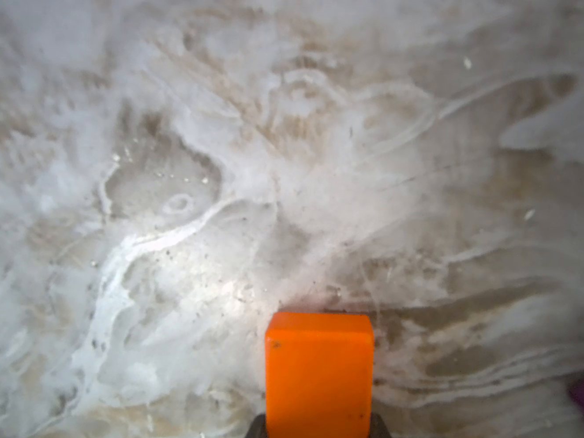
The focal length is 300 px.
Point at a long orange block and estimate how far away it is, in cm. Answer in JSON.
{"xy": [319, 348], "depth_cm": 7.8}
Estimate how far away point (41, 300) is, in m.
0.097
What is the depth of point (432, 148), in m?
0.079
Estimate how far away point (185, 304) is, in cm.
9.3
